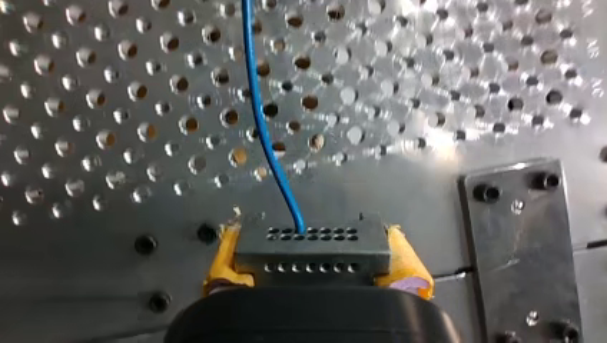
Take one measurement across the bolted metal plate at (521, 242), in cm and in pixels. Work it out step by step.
Actual size: about 5.2 cm
Opposite edges: (469, 261), (572, 248)
Apparent size = sqrt((572 - 469)^2 + (261 - 248)^2) = 104 px
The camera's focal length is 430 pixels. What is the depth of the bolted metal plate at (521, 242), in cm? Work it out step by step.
Depth = focal length * actual size / apparent size = 430 * 5.2 / 104 = 21.5 cm
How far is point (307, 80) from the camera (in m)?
0.210
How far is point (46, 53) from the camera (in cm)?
20.4
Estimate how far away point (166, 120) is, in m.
0.209
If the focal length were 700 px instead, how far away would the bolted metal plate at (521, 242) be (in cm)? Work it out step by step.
Depth = focal length * actual size / apparent size = 700 * 5.2 / 104 = 35.0 cm
